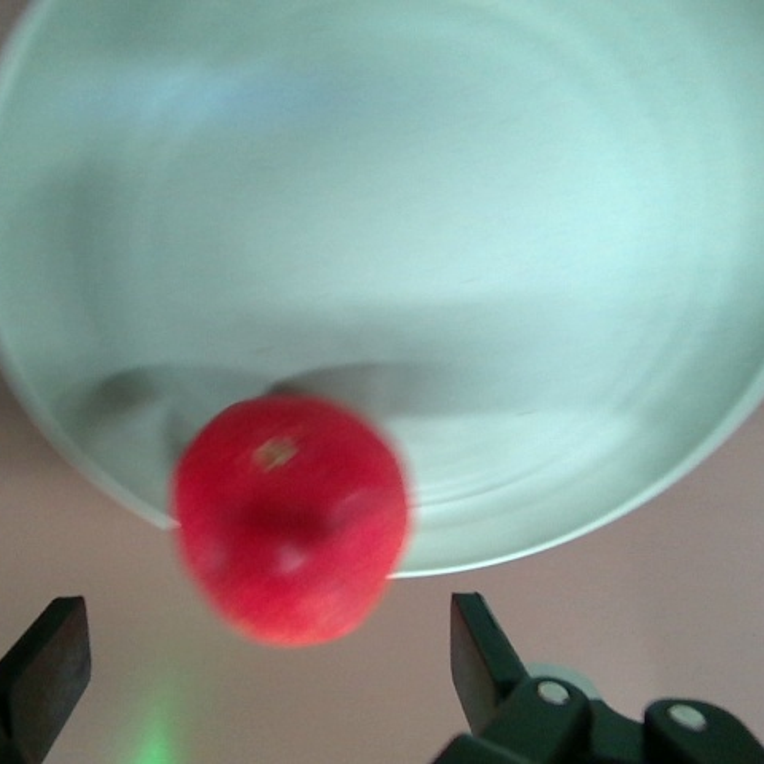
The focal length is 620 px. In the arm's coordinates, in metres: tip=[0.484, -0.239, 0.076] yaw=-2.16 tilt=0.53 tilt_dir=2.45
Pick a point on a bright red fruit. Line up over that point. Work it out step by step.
Bright red fruit: pixel (293, 519)
Spot straight below the gripper: (272, 592)
Offset right in the image ≈ 0.005 m
Offset up in the image ≈ 0.018 m
Image right, in the arm's axes = (cos(yaw), sin(yaw)) = (cos(-2.16), sin(-2.16)) = (-0.556, -0.831)
Image up, in the arm's axes = (-sin(yaw), cos(yaw)) = (0.831, -0.556)
Move = offset right × image right + offset up × image up = 0.005 × (-0.556, -0.831) + 0.018 × (0.831, -0.556) = (0.012, -0.014) m
Target = tip + move = (0.484, -0.239) + (0.012, -0.014) = (0.496, -0.253) m
Length of the move = √(0.012² + (-0.014)²) = 0.018 m
Lined up to begin with (within 0.02 m)? 0.018 < 0.02, so yes
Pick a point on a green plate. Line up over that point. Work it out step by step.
Green plate: pixel (435, 239)
Spot straight below the gripper: (272, 592)
Offset right in the image ≈ 0.044 m
Offset up in the image ≈ 0.071 m
Image right, in the arm's axes = (cos(yaw), sin(yaw)) = (cos(-2.16), sin(-2.16)) = (-0.556, -0.831)
Image up, in the arm's axes = (-sin(yaw), cos(yaw)) = (0.831, -0.556)
Move = offset right × image right + offset up × image up = 0.044 × (-0.556, -0.831) + 0.071 × (0.831, -0.556) = (0.035, -0.076) m
Target = tip + move = (0.484, -0.239) + (0.035, -0.076) = (0.519, -0.315) m
Length of the move = √(0.035² + (-0.076)²) = 0.084 m
Lined up to begin with (within 0.02 m)? 0.084 ≥ 0.02, so no
